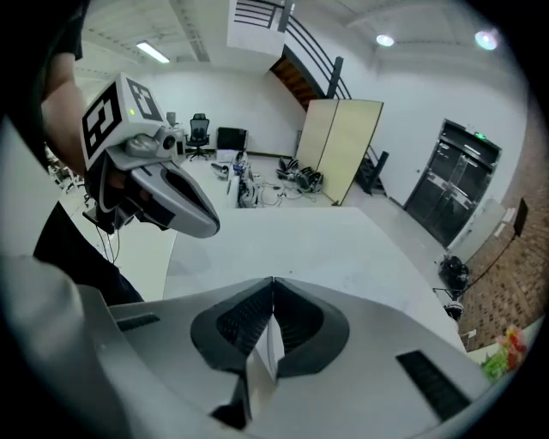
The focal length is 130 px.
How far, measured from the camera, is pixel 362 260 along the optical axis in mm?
270

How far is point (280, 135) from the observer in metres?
3.899

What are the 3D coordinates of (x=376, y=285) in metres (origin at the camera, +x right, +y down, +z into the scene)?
(0.220, 0.152, 0.216)

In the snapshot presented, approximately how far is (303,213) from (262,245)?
17.8cm

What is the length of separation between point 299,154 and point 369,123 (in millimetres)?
1828

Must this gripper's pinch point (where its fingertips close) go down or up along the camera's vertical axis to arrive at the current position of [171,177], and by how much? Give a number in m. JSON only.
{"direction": "up", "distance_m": 0.101}

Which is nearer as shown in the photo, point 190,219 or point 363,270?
point 190,219

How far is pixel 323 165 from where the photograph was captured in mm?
2411

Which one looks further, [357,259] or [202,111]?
[202,111]

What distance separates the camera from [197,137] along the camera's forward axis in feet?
9.038

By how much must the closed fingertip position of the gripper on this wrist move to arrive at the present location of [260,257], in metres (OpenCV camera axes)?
(-0.019, 0.026, 0.129)

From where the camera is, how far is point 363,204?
268.0 centimetres

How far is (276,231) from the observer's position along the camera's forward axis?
0.298m

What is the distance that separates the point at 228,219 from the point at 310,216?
0.227 m

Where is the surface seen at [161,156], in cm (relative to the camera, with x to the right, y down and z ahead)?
(-13.3, -7.0, 11.5)

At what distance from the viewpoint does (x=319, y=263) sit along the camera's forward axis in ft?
0.813

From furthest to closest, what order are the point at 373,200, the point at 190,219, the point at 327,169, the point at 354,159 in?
the point at 373,200 > the point at 327,169 > the point at 354,159 > the point at 190,219

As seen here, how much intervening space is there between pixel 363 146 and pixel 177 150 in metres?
4.544

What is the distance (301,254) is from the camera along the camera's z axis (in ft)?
0.852

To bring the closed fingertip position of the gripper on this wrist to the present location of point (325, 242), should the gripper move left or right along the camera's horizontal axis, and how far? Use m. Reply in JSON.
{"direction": "right", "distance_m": 0.132}

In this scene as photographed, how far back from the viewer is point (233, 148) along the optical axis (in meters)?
3.346

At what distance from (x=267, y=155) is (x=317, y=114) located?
2249 millimetres

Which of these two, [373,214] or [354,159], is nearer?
[354,159]

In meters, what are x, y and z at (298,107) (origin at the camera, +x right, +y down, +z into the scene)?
(0.775, -3.548, 3.455)

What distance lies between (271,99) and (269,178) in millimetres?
2758

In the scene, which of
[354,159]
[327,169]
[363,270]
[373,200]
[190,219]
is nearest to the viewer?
[190,219]

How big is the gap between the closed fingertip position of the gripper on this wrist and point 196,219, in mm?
90
